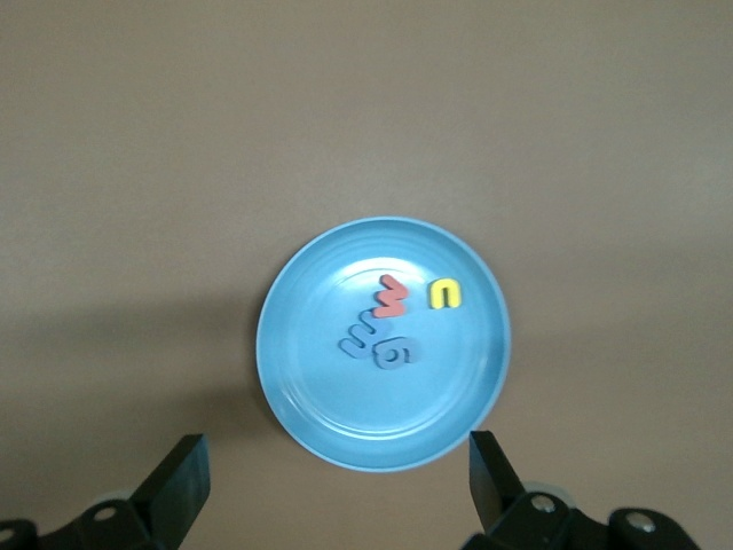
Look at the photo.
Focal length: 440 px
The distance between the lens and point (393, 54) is 35 centimeters.
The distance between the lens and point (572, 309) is 39 centimeters.
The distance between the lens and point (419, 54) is 36 centimeters.
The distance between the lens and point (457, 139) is 37 centimeters.
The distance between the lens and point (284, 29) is 34 centimeters.
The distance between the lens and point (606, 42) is 38 centimeters.
